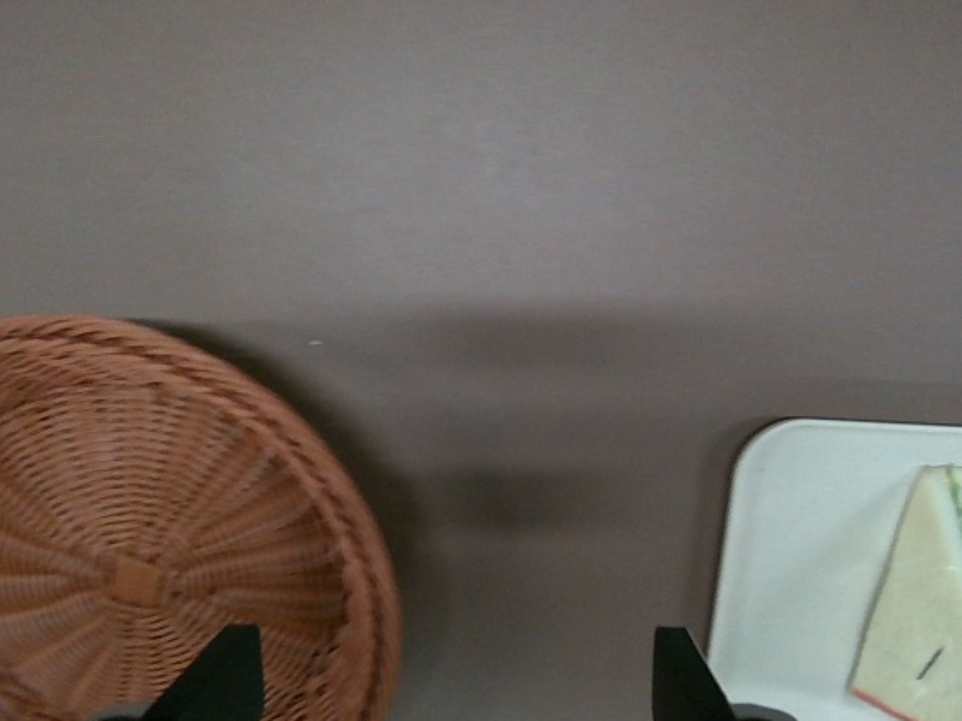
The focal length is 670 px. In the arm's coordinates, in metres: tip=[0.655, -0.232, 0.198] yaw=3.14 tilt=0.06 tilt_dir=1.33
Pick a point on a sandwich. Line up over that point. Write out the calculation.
Sandwich: at (957, 658)
Going straight down, the gripper lands at: (492, 438)
Offset right in the picture ≈ 0.231 m
Offset up in the picture ≈ -0.103 m
Picture right, in the arm's axes = (cos(yaw), sin(yaw)) = (cos(3.14), sin(3.14)) = (-1.000, 0.002)
Picture up, in the arm's axes = (-sin(yaw), cos(yaw)) = (-0.002, -1.000)
Move = offset right · picture right + offset up · picture up = 0.231 · (-1.000, 0.002) + (-0.103) · (-0.002, -1.000) = (-0.231, 0.103) m
Target = tip + move = (0.655, -0.232) + (-0.231, 0.103) = (0.424, -0.129) m
Distance to move = √((-0.231)² + 0.103²) = 0.253 m
Lined up before the move (within 0.02 m)? 0.253 ≥ 0.02, so no
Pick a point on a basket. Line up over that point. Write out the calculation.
Basket: at (150, 503)
Going straight down, the gripper lands at: (492, 438)
Offset right in the picture ≈ -0.181 m
Offset up in the picture ≈ -0.030 m
Picture right, in the arm's axes = (cos(yaw), sin(yaw)) = (cos(3.14), sin(3.14)) = (-1.000, 0.002)
Picture up, in the arm's axes = (-sin(yaw), cos(yaw)) = (-0.002, -1.000)
Move = offset right · picture right + offset up · picture up = -0.181 · (-1.000, 0.002) + (-0.030) · (-0.002, -1.000) = (0.181, 0.030) m
Target = tip + move = (0.655, -0.232) + (0.181, 0.030) = (0.836, -0.202) m
Distance to move = √(0.181² + 0.030²) = 0.183 m
Lined up before the move (within 0.02 m)? 0.183 ≥ 0.02, so no
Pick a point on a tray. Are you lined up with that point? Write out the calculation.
Tray: at (820, 494)
Going straight down, the gripper lands at: (492, 438)
Offset right in the picture ≈ 0.178 m
Offset up in the picture ≈ -0.034 m
Picture right, in the arm's axes = (cos(yaw), sin(yaw)) = (cos(3.14), sin(3.14)) = (-1.000, 0.002)
Picture up, in the arm's axes = (-sin(yaw), cos(yaw)) = (-0.002, -1.000)
Move = offset right · picture right + offset up · picture up = 0.178 · (-1.000, 0.002) + (-0.034) · (-0.002, -1.000) = (-0.178, 0.034) m
Target = tip + move = (0.655, -0.232) + (-0.178, 0.034) = (0.477, -0.198) m
Distance to move = √((-0.178)² + 0.034²) = 0.181 m
Lined up (within 0.02 m)? 0.181 ≥ 0.02, so no
